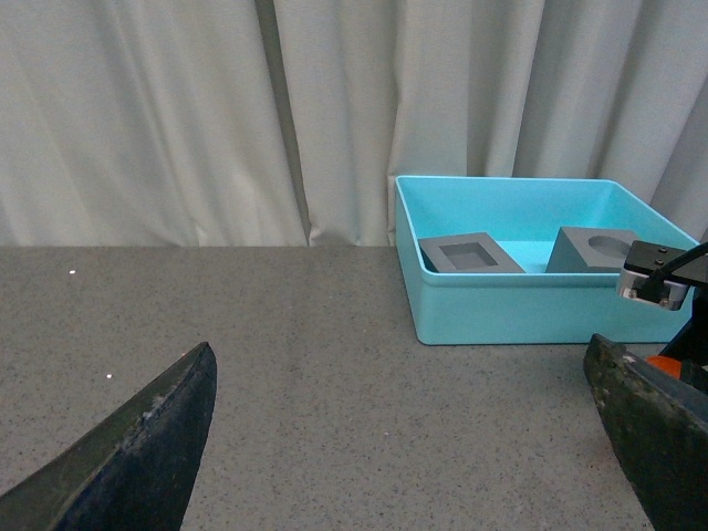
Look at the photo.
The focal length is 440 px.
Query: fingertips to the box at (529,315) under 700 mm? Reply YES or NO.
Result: YES
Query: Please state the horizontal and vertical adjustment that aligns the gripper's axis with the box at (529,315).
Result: 173 mm to the right, 201 mm down
